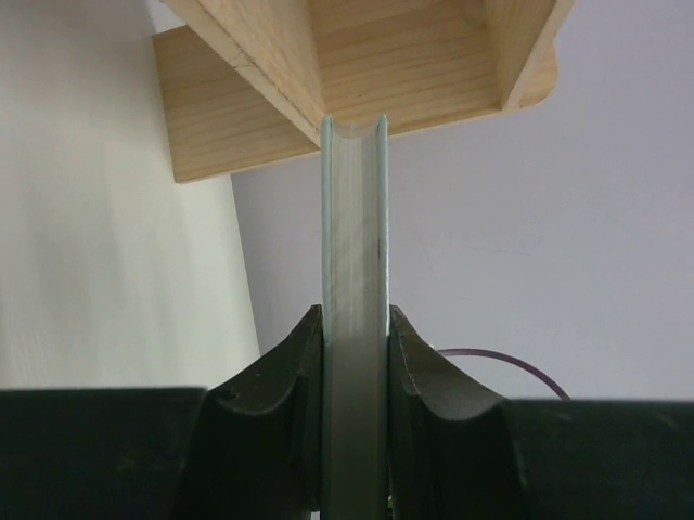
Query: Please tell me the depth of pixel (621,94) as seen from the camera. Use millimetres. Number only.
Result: 665
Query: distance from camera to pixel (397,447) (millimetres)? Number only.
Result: 101
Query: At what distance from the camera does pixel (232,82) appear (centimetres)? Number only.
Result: 54.5
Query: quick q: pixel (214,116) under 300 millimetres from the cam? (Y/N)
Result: N.
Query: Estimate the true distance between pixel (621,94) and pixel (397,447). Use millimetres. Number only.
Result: 767
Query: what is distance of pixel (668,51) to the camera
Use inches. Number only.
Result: 25.8
